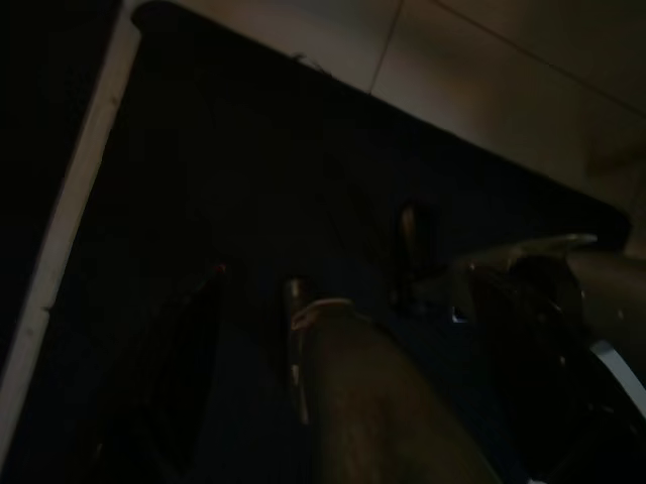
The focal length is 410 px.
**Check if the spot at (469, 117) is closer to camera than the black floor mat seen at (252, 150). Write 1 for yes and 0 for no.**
0

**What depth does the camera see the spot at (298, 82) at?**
about 60 centimeters

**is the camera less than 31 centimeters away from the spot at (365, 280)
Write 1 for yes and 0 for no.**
0

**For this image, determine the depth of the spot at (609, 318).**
about 27 centimeters

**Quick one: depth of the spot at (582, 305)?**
about 28 centimeters

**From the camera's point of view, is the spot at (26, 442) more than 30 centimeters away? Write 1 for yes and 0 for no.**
1

